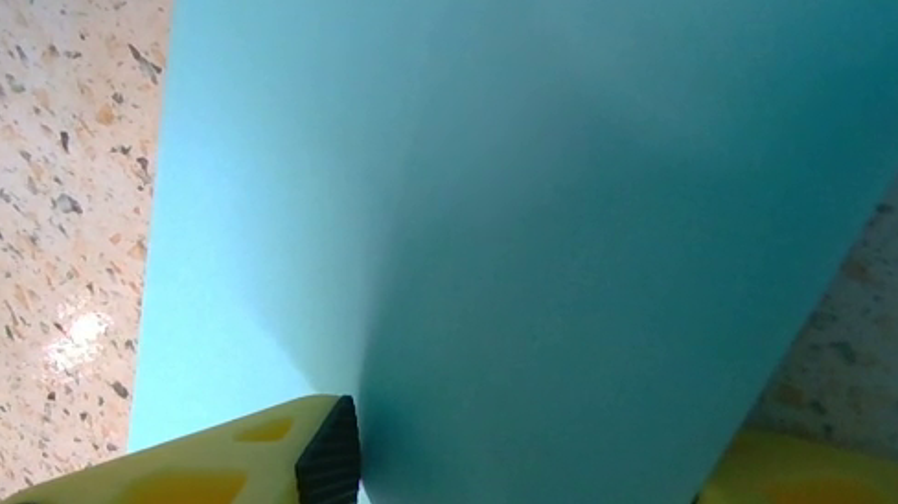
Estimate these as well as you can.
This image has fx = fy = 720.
- how far r the fingers from the paper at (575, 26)
Answer in cm. Use a full sentence.
- The paper lies roughly 5 cm from the fingertips.
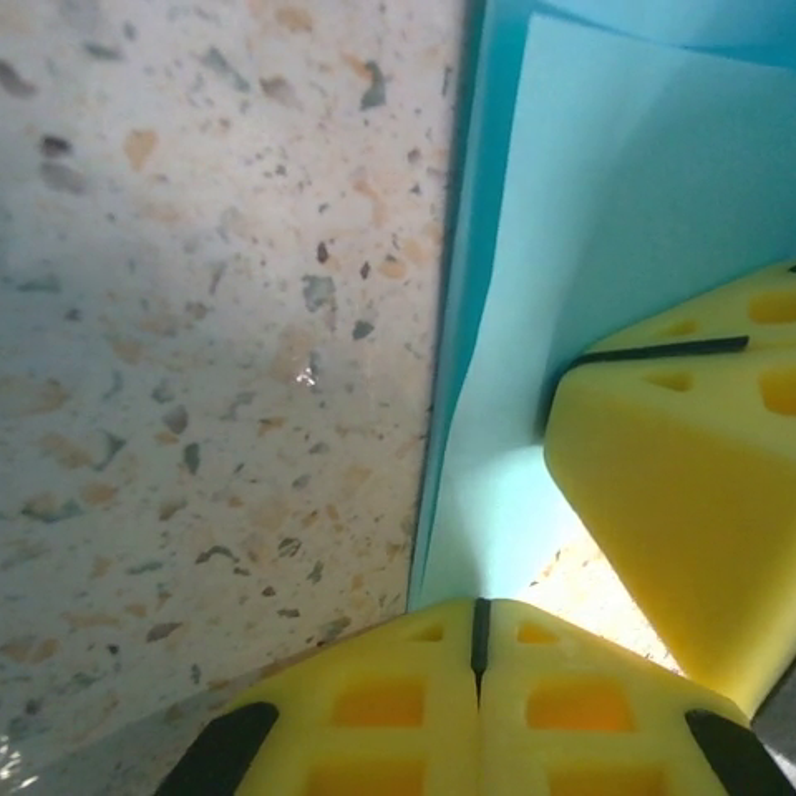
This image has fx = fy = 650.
- how far r the fingers from the paper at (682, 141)
Answer in cm. Use a full sentence.
- The paper lies roughly 7 cm from the fingertips.
